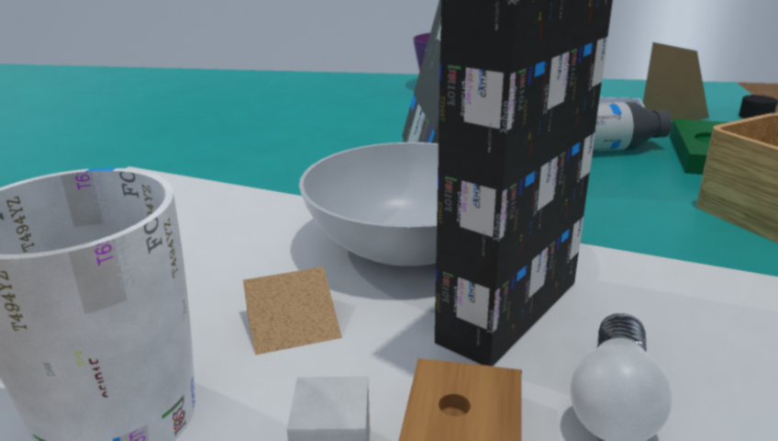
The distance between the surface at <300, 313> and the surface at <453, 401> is 126 millimetres.
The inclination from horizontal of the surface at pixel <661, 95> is 90°.
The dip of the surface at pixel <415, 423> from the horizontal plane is 0°.
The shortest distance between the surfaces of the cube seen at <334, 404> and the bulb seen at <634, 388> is 102 millimetres.
